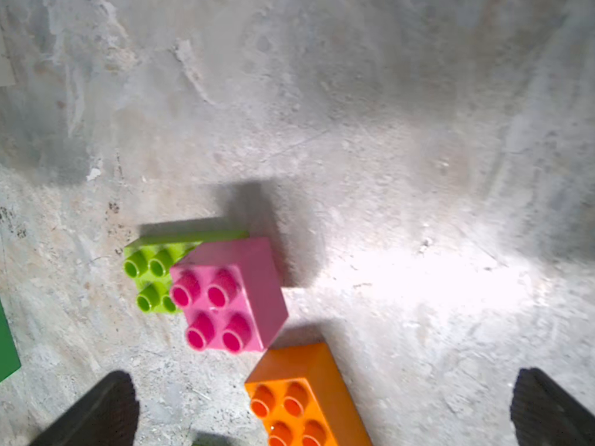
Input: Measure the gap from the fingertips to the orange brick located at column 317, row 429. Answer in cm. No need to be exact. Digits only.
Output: 7
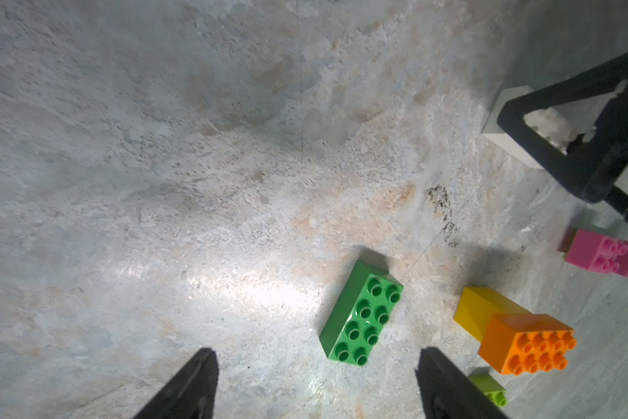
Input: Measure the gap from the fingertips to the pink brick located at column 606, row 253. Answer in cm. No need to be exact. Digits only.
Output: 29
